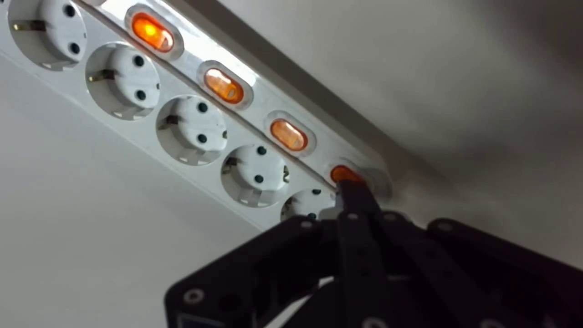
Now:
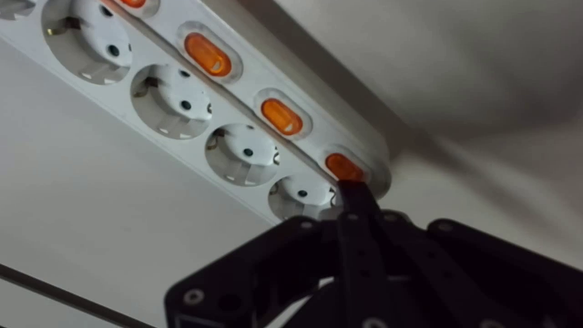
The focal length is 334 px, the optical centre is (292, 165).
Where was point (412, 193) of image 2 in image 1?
hidden
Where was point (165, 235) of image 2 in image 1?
[152, 286]
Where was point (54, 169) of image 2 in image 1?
[50, 218]
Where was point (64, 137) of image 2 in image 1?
[65, 186]
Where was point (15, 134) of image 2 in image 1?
[18, 184]
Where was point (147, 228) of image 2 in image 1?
[135, 278]
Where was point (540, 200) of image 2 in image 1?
[506, 227]
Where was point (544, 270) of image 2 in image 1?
on the gripper
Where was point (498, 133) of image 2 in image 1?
[455, 163]
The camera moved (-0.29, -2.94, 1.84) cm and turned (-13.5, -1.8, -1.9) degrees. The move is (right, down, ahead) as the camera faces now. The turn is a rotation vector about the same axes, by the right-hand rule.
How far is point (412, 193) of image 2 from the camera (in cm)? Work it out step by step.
In image 1: hidden, so can't triangulate
Depth by eye ~ 22.0 cm
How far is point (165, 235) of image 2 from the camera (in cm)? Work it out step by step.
In image 1: (152, 286)
Lens distortion: small
Corrected for the turn = (152, 286) rotated by (13.5, 1.8, 1.9) degrees = (169, 197)
Parallax in y = 197 - 235 = -38 px
Pixels from centre = 197 - 165 = 32 px
Depth = (focal length * move down - pixels from centre * move ahead) / parallax = (334 * (-2.94) - 32 * 1.84) / (-38) = (-981.96 - 58.88) / (-38) = -1040.84 / (-38) = 27.4 cm
